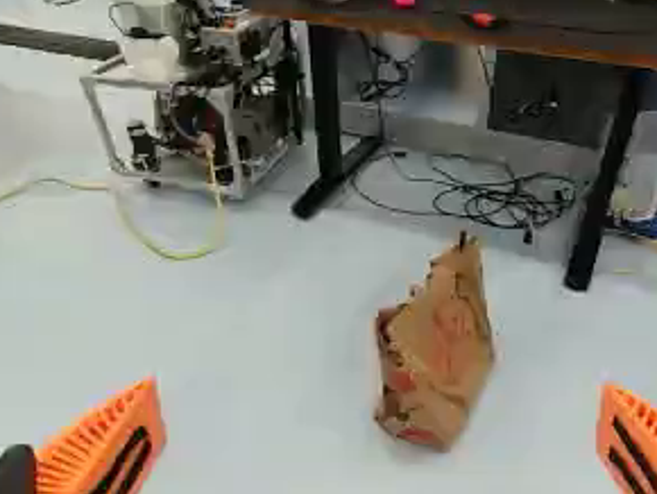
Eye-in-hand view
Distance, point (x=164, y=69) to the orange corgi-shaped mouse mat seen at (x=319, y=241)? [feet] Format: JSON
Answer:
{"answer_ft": null}
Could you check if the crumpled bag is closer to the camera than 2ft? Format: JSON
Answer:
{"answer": false}
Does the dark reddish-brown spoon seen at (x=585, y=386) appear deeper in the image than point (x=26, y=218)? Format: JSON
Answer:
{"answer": null}
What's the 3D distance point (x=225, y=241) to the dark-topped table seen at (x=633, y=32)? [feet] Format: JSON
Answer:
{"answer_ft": 3.9}
